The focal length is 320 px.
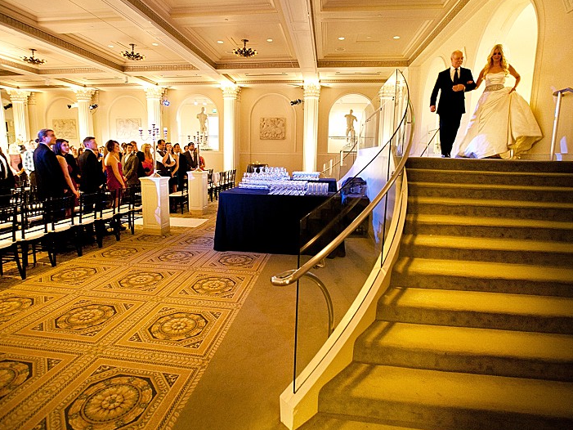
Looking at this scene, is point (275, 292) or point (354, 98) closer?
point (275, 292)

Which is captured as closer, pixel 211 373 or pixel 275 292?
pixel 211 373

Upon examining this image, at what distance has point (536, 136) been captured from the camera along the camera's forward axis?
179 inches

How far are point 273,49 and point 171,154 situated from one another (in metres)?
4.19

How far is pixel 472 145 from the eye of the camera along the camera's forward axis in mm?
4724

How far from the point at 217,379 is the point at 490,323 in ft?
6.16

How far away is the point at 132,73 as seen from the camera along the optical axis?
435 inches

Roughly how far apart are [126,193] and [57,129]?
1098cm

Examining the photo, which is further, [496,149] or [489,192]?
[496,149]

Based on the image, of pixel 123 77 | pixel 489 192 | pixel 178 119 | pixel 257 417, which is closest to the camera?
pixel 257 417

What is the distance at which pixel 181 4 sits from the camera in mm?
6549

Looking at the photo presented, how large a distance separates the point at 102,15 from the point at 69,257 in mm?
5429

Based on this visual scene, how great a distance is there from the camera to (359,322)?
2.19m

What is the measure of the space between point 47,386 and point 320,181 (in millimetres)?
5278

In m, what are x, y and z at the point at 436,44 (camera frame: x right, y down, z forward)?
(3.73, -4.26, 7.97)

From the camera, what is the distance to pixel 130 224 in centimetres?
622

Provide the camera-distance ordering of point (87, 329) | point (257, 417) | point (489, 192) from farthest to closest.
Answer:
point (489, 192)
point (87, 329)
point (257, 417)

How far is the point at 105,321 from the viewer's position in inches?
112

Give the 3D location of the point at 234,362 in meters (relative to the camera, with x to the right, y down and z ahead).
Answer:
(-0.38, 1.06, 2.34)

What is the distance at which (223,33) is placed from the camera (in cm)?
794

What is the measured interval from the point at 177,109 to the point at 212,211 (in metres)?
7.00

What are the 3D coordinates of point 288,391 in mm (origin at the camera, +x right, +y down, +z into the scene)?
(13, 1031, 1920)

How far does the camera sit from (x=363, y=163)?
20.2 ft
